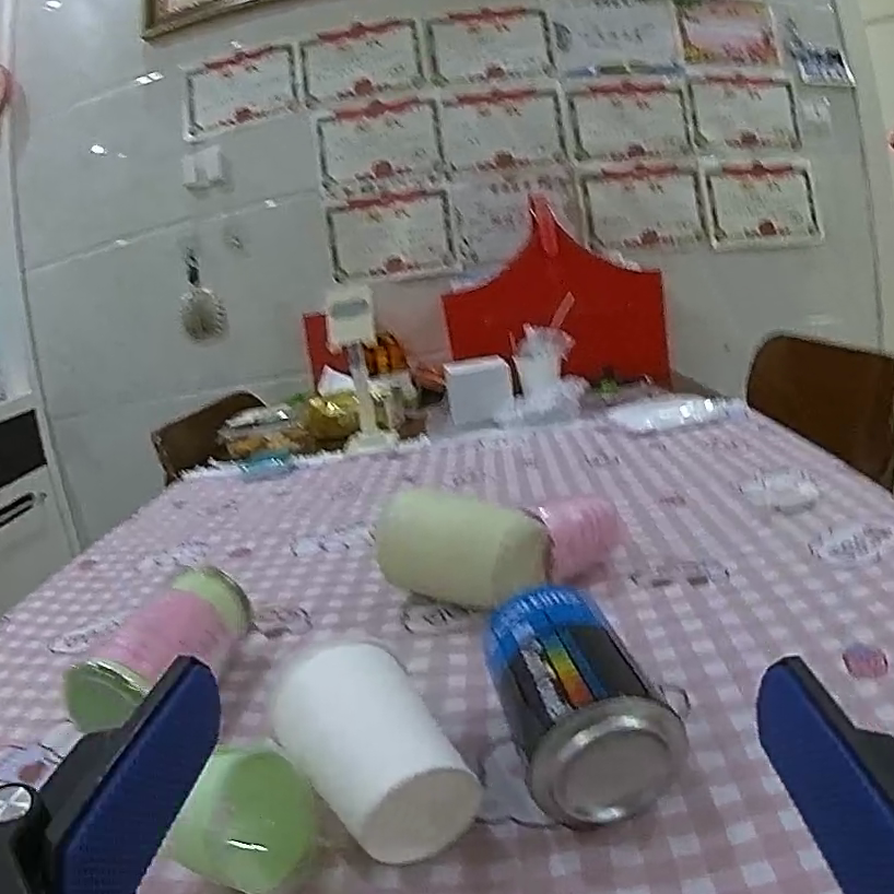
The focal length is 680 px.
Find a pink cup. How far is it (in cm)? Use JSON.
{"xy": [584, 526], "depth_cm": 46.3}
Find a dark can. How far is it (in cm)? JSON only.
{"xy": [601, 743], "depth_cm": 23.2}
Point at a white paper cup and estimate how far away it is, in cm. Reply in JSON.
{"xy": [353, 724], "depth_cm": 25.5}
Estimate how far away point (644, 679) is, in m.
0.26
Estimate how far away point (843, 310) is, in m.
1.39
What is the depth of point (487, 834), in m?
0.26
